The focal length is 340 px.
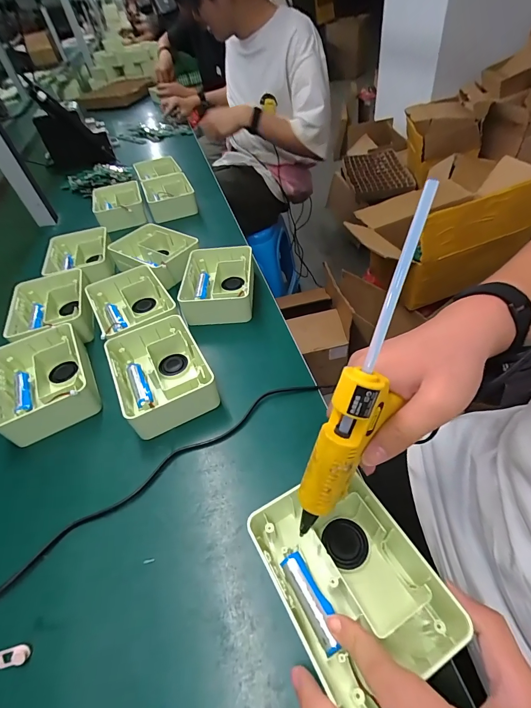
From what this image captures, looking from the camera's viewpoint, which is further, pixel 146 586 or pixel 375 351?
pixel 146 586

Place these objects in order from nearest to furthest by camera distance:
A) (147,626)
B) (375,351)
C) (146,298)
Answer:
(375,351)
(147,626)
(146,298)

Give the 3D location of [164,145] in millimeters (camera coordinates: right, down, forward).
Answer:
(-367, -758, 1246)

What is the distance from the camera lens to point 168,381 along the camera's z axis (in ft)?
1.465

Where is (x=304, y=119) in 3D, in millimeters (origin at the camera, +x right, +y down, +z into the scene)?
(112, -678, 989)

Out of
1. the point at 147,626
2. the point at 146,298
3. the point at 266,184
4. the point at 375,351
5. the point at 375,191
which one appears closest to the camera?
the point at 375,351

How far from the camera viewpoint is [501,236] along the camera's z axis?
2.891ft

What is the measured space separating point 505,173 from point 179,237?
100.3cm

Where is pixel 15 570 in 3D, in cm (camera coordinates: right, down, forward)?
(-23.6, 20.4, 32.3)

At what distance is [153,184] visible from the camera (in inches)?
32.80

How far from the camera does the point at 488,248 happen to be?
89.8 centimetres

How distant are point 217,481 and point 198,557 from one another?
6.9cm

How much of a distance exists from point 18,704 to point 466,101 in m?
2.070

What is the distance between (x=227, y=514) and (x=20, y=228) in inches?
34.77

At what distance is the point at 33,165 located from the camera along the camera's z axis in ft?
3.771

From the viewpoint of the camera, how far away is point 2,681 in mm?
259

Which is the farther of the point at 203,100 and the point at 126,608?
the point at 203,100

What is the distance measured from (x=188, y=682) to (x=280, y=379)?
29.1 centimetres

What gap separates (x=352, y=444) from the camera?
239 millimetres

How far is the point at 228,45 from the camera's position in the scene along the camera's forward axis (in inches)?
40.36

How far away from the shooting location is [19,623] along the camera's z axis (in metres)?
0.280

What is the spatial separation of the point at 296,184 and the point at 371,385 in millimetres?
1105
